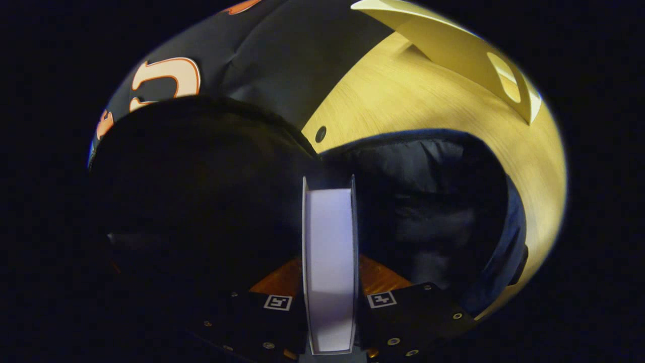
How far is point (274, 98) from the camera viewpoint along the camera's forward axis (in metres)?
0.365

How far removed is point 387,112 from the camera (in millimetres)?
250

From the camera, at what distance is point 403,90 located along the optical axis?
21.8 centimetres

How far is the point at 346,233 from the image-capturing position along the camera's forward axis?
10.4 cm

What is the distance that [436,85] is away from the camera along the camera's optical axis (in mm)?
159

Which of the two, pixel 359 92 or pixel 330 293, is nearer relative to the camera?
pixel 330 293

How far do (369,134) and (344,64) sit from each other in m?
0.294

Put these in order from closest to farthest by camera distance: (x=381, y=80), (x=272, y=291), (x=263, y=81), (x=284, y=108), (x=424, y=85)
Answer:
(x=272, y=291), (x=424, y=85), (x=381, y=80), (x=263, y=81), (x=284, y=108)

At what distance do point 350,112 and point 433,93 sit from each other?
0.679 ft

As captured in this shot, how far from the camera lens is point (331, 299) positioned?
3.13 inches

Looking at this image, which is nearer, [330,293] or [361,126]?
[330,293]

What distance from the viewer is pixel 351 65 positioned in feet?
1.140

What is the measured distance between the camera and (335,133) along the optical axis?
15.13 inches

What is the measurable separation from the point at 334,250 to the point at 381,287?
42mm

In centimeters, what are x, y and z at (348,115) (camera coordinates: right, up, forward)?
(6.0, 18.9, 34.8)

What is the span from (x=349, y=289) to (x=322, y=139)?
41.1 centimetres

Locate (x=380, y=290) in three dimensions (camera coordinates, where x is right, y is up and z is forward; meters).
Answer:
(0.031, -0.064, 0.065)
